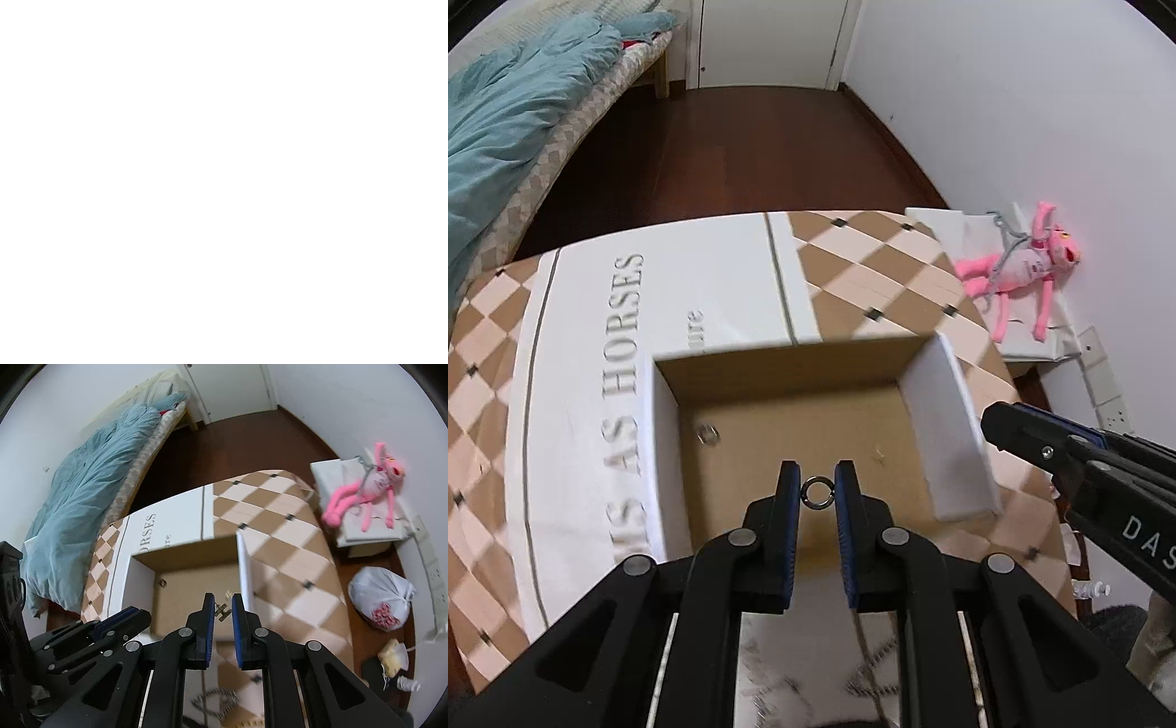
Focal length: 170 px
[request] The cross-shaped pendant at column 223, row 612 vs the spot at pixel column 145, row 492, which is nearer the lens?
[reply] The cross-shaped pendant at column 223, row 612
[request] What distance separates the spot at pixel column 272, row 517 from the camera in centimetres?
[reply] 28.1 centimetres
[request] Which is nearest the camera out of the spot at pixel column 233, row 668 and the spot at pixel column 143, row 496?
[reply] The spot at pixel column 233, row 668
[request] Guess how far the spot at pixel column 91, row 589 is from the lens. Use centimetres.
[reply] 34.3 centimetres
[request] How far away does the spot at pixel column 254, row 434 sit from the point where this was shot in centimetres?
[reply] 126.2 centimetres
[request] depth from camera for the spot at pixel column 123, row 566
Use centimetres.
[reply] 33.9 centimetres
